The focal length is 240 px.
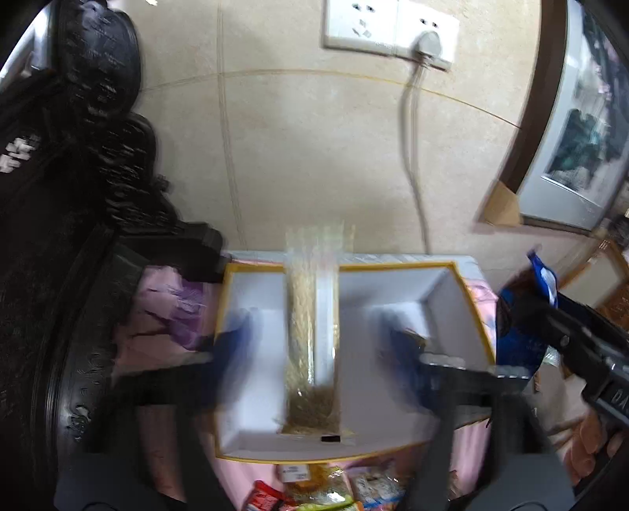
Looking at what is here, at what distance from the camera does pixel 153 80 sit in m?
0.217

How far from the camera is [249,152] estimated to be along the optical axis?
32.4cm

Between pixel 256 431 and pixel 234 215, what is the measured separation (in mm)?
350

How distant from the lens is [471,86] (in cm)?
23.6

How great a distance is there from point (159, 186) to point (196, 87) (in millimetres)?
143

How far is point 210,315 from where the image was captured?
368mm

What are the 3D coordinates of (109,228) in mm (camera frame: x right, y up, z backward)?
(-338, 36, -291)

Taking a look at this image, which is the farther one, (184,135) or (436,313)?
(436,313)

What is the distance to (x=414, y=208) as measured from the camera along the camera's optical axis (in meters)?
0.410

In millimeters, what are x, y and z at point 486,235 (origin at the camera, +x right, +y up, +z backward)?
(407, 35, -466)

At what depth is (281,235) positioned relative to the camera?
0.451 meters

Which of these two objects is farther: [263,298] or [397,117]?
[263,298]

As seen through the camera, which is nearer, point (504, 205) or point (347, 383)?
point (347, 383)

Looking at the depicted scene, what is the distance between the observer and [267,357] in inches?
12.91

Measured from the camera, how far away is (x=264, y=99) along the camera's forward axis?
267 mm

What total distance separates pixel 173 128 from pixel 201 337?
32.3 cm

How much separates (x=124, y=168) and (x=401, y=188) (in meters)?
0.423

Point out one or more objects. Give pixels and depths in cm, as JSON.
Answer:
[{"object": "white box", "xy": [440, 283], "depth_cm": 35.2}]
